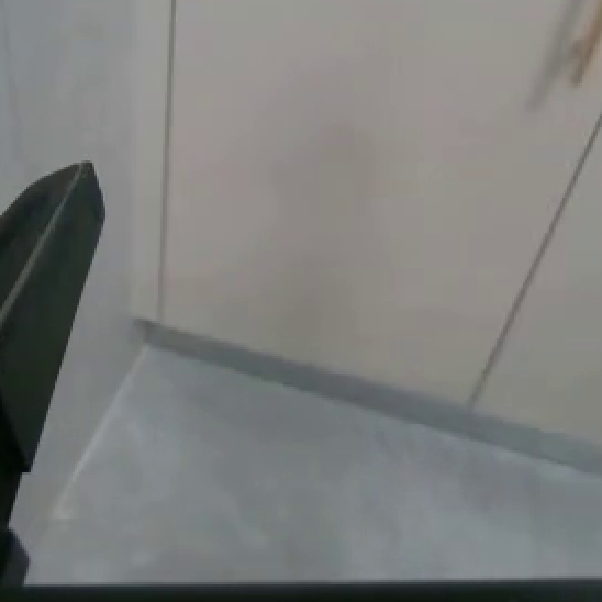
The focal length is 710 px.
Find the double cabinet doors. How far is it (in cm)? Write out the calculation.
Pixel: (495, 141)
Endpoints: (175, 87), (600, 111)
Span in the image = √((600 - 175)² + (111 - 87)²) = 426 px
Real span ≈ 40.4 cm
Distance = focal length × real span / span in the image = 710 × 40.4 / 426 = 67.3 cm
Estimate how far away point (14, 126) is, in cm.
50.7
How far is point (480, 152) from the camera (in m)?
0.680
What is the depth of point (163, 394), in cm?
94.8
